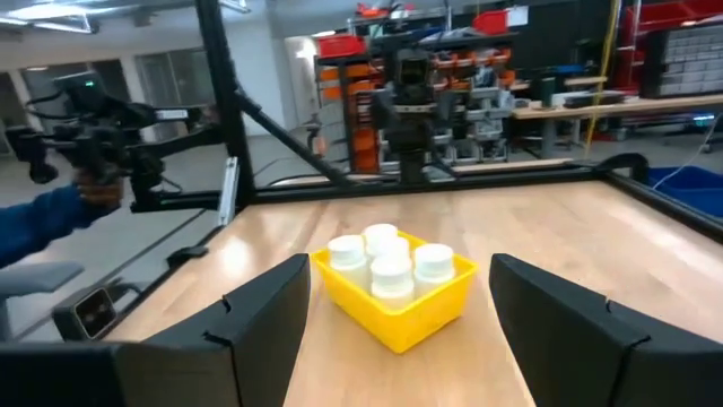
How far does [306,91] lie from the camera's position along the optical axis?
185.73 inches

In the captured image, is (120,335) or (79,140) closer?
(120,335)

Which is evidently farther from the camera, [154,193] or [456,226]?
[154,193]

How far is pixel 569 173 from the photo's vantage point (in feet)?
2.28

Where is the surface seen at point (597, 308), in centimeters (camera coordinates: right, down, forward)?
(4.5, 2.0, 6.9)

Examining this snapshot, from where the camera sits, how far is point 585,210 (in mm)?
567

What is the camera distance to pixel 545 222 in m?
0.54

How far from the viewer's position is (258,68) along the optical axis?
462.3 cm

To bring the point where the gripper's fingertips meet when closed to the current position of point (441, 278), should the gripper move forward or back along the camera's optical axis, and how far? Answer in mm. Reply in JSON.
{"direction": "forward", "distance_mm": 216}

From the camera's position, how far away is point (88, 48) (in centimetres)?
442.3

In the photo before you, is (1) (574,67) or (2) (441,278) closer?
(2) (441,278)

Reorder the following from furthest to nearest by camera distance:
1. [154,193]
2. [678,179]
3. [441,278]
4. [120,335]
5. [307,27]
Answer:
[307,27]
[678,179]
[154,193]
[120,335]
[441,278]

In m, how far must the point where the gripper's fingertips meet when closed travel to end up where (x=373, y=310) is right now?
0.23

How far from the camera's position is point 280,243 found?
1.851 feet

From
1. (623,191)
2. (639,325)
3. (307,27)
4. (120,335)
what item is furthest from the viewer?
(307,27)

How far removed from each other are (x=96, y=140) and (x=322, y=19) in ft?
14.22

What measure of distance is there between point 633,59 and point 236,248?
374.2cm

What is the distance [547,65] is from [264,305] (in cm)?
373.8

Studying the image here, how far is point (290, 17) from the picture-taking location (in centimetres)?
444.6

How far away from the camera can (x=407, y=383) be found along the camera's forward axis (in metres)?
0.29

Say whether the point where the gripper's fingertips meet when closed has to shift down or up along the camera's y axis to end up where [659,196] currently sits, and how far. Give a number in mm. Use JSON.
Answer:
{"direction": "up", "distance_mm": 32}

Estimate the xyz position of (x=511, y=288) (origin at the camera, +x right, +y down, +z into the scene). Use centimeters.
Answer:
(3.8, 2.1, 9.2)

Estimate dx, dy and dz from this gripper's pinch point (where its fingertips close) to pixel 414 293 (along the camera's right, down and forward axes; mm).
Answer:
(36, 62, 224)

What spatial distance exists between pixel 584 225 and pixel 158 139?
84.8 cm

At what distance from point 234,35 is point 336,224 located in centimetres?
469.1

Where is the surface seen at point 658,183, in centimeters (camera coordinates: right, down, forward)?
(185.5, -13.1, 227.0)

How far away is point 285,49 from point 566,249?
4.74 meters
